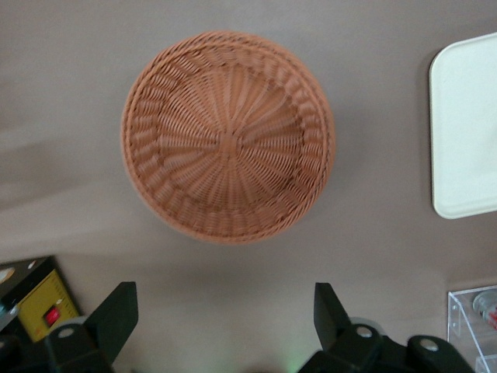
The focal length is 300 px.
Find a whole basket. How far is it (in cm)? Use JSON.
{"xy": [227, 136], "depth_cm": 44.6}
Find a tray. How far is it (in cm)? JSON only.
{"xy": [466, 125], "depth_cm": 44.5}
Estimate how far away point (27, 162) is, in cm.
48.2
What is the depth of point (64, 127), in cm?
46.1
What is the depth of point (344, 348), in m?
0.10
